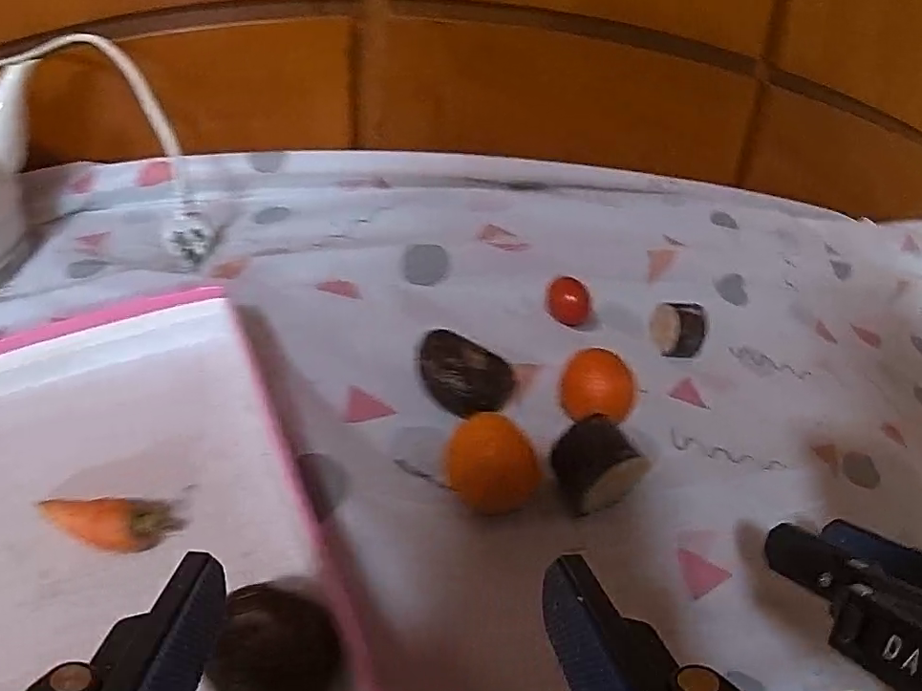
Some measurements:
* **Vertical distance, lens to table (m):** 0.19
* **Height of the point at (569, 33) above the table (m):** 0.15
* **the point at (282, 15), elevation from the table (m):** 0.15
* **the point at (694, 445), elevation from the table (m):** 0.00
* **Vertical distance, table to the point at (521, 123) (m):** 0.07
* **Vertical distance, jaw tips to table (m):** 0.07
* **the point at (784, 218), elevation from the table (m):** 0.03
